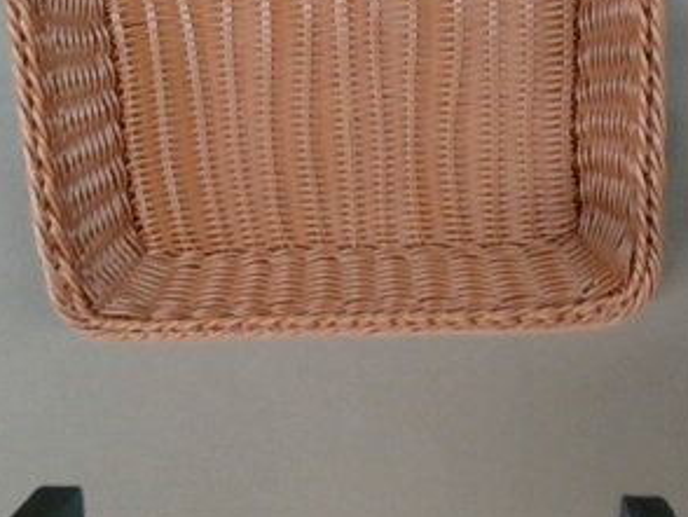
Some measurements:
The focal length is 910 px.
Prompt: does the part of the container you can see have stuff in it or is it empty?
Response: looks empty

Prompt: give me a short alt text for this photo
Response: woven brown basket on a plain grey surface

Prompt: Distance from camera to the brown basket at (54, 99): does it exceed 200 mm? Yes or no?
Response: yes

Prompt: How far does the camera sit from the surface at (108, 162)?
Response: 549 mm

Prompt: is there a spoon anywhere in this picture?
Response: no, there's no spoon in view.

